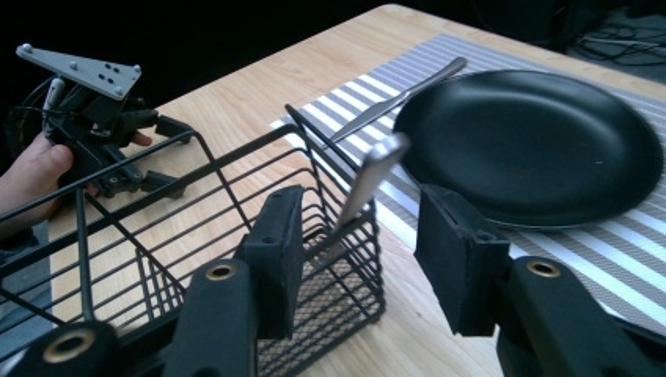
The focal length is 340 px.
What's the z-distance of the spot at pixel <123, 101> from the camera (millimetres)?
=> 308 millimetres.
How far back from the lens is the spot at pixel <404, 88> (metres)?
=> 0.422 metres.
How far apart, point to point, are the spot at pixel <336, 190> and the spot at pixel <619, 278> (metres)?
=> 0.221 metres.
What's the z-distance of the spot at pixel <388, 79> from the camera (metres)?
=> 0.442 metres.
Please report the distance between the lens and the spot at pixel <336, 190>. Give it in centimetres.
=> 32.6 centimetres.
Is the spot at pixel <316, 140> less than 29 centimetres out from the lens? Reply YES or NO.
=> NO.
